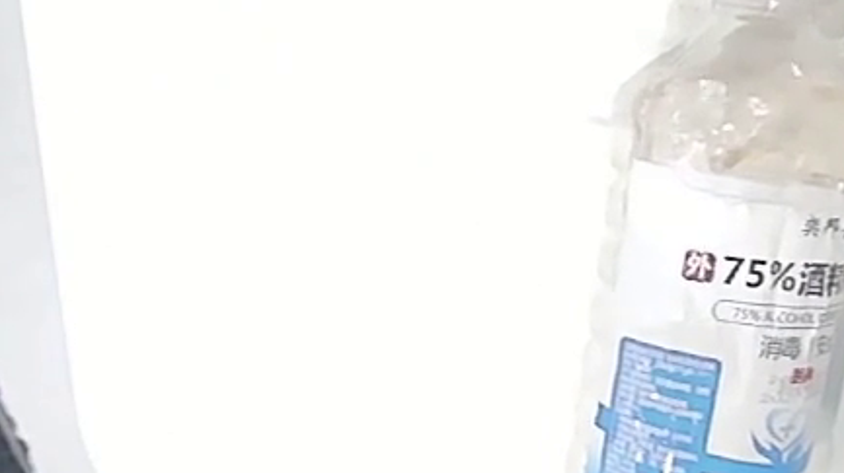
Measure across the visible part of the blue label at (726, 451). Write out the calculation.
True size ≈ 5.4 cm
Edge pixels: (595, 419), (804, 470)
Apparent size = √((804 − 595)² + (470 − 419)²) = 215 px
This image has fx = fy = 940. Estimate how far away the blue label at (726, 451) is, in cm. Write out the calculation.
Distance = focal length × true size / apparent size = 940 × 5.4 / 215 = 23.6 cm
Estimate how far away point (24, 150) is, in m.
1.194
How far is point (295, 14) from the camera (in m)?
0.312
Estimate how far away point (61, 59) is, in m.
0.356
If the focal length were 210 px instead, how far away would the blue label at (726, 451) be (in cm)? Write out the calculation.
Distance = focal length × true size / apparent size = 210 × 5.4 / 215 = 5.3 cm
